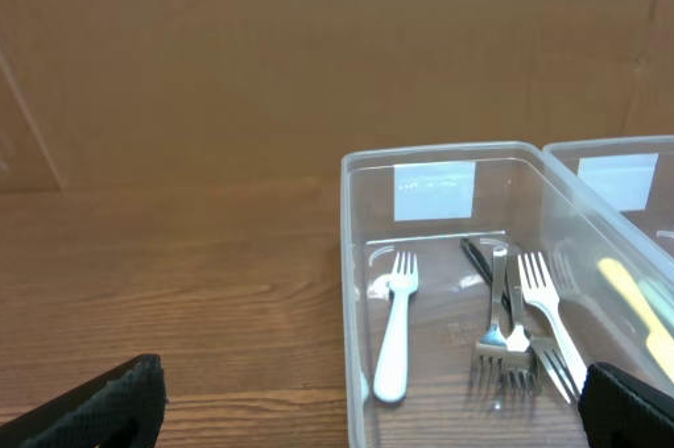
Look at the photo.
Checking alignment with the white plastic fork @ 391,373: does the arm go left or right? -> Easy: right.
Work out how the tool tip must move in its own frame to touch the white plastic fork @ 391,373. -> The gripper should go 1.1 cm right, 14.8 cm down and 14.9 cm forward.
